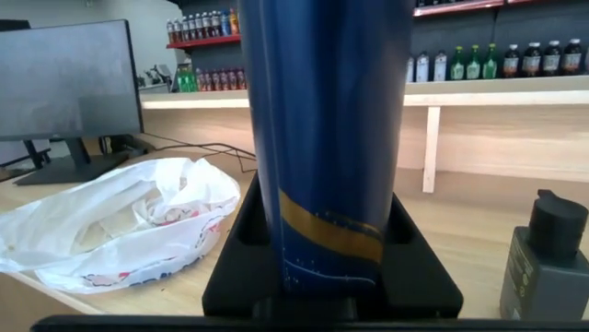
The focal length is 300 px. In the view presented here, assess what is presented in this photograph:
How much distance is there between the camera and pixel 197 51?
2.526m

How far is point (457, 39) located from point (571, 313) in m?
2.019

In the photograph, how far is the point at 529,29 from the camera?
5.427ft

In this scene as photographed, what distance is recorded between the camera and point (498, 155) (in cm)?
53.3

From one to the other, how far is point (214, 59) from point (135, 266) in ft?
7.890

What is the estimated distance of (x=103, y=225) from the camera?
0.533 meters

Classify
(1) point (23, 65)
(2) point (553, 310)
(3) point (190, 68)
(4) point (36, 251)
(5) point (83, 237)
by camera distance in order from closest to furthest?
(2) point (553, 310) < (4) point (36, 251) < (5) point (83, 237) < (1) point (23, 65) < (3) point (190, 68)

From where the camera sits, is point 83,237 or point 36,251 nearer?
point 36,251

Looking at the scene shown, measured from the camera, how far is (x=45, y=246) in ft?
1.463

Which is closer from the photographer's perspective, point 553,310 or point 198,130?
point 553,310

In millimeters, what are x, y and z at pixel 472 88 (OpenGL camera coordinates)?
(294, 130, -491)

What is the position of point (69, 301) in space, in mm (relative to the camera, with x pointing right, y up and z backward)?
(-261, -156, -349)

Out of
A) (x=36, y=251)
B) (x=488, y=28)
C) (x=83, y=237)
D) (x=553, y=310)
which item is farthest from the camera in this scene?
(x=488, y=28)

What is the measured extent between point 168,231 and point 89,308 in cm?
12.0

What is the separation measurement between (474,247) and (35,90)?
1063 millimetres

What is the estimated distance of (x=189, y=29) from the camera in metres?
2.242

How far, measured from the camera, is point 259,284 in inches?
2.61

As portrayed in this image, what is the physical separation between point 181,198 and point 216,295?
0.420m

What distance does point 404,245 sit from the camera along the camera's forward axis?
3.04 inches

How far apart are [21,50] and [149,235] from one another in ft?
2.543

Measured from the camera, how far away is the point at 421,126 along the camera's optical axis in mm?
574

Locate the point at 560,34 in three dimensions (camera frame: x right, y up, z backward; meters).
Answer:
(1.434, 0.713, -1.606)

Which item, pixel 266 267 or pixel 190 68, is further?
pixel 190 68
